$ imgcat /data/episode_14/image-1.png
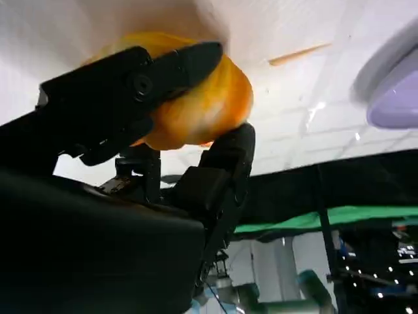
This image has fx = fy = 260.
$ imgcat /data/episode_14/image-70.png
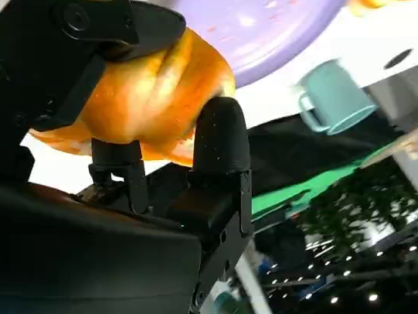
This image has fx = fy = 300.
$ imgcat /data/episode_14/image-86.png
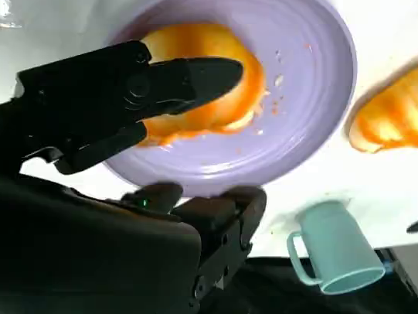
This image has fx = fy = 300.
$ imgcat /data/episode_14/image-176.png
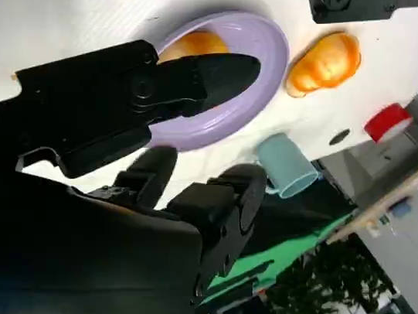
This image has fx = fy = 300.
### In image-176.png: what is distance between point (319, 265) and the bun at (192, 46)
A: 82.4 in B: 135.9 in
A

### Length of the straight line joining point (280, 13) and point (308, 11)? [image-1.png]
0.7 in

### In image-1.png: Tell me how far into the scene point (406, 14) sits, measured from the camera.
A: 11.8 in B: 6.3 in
B

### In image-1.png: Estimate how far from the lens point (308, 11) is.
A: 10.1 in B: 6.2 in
B

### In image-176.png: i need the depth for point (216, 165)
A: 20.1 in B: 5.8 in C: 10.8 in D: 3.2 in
A

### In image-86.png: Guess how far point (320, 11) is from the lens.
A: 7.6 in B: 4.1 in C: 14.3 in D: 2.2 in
A

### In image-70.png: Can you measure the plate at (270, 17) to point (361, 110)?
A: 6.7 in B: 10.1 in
B

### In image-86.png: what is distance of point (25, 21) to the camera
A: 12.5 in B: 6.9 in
B

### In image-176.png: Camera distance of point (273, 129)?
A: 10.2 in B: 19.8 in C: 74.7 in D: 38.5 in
B

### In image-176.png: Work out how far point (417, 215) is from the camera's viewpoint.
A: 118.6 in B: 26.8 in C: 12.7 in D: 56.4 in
D

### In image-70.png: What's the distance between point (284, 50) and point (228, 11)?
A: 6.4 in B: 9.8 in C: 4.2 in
C

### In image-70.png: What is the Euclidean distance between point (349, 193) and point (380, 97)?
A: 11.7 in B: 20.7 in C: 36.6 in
C

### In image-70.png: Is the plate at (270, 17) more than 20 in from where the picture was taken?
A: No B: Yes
A

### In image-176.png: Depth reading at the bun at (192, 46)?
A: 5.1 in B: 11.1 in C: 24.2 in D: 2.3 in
B

